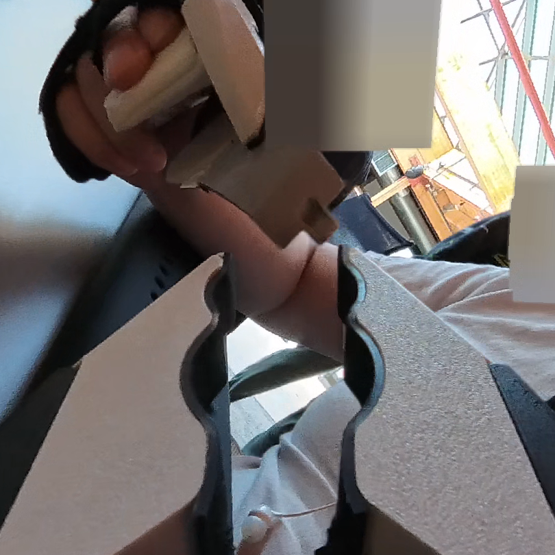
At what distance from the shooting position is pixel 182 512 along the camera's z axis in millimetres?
69

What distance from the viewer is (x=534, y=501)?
0.226 ft

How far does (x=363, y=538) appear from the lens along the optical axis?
7.0 cm

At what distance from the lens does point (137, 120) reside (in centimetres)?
19.4

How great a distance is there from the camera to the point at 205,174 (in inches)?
6.44

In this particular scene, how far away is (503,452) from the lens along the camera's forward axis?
7.6 centimetres
